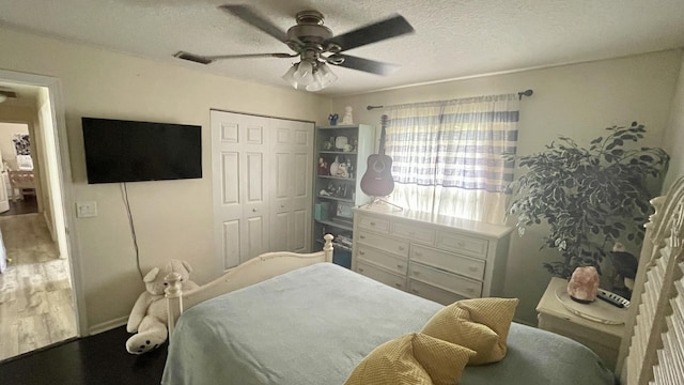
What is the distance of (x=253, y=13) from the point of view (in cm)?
116

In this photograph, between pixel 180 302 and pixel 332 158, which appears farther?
pixel 332 158

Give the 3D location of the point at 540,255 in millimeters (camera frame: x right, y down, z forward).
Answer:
(1654, 521, 2377)

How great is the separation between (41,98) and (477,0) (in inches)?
181

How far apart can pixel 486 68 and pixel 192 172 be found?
2751mm

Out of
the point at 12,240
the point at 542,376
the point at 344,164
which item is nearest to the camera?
the point at 542,376

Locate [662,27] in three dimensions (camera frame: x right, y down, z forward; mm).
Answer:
(1702, -878, 1516)

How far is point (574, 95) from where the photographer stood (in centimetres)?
217

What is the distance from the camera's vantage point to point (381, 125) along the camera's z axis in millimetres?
3309

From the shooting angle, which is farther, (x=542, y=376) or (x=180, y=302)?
(x=180, y=302)

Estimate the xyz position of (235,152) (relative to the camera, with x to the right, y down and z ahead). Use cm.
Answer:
(-114, -43, 306)

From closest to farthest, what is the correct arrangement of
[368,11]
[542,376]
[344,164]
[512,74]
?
[542,376], [368,11], [512,74], [344,164]

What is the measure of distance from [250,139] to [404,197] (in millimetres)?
1829

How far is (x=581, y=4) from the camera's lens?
1316mm

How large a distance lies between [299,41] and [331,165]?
7.49 ft

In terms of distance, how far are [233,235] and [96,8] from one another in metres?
2.22

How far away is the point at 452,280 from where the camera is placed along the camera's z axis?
7.98 feet

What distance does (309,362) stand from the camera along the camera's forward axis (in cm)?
120

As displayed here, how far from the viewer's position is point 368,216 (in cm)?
297

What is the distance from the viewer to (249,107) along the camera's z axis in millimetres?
3088

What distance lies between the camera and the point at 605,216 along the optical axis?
182cm

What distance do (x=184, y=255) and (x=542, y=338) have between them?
9.55 ft

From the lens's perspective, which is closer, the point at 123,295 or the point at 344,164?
the point at 123,295
